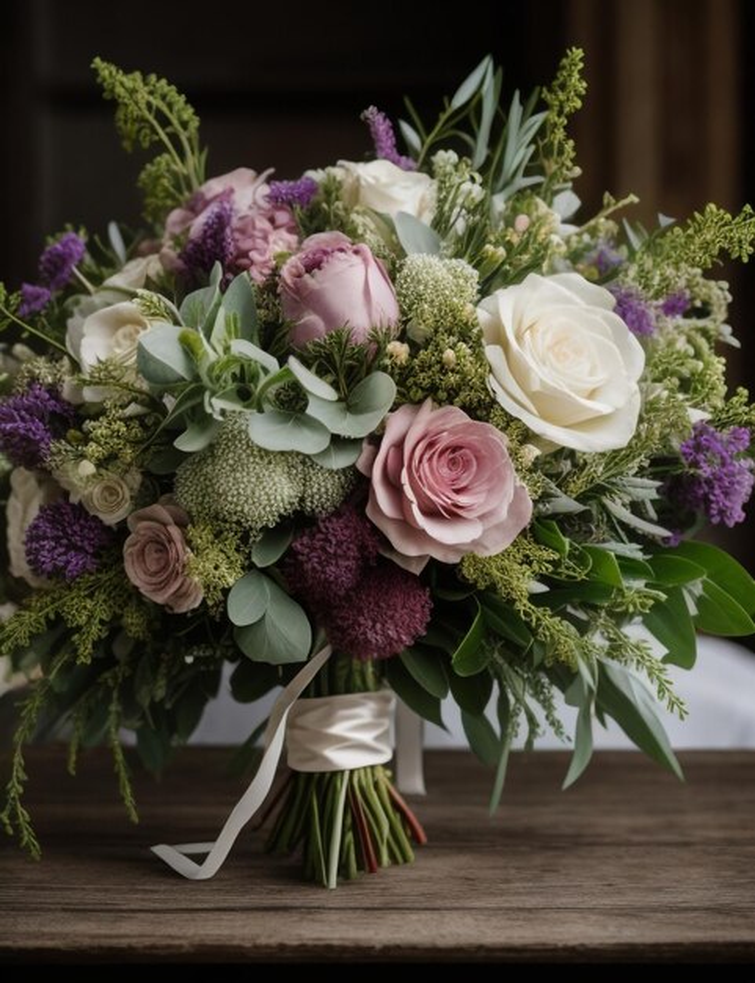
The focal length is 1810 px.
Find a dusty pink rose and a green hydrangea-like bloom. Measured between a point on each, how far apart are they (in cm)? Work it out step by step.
Dusty pink rose: pixel (443, 486), depth ≈ 85.0 cm
Green hydrangea-like bloom: pixel (255, 482), depth ≈ 84.2 cm
Difference across the image ≈ 8.8 cm
Depth difference = 85.0 - 84.2 = 0.8 cm
Total distance = √(difference across the image² + depth difference²) = √(8.8² + 0.8²) = 8.8 cm
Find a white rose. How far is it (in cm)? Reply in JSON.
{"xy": [564, 361], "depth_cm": 86.7}
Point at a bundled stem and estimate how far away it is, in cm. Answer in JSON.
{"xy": [344, 806], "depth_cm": 93.8}
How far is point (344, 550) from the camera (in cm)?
85.2
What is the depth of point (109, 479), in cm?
88.0
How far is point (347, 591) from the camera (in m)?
0.863
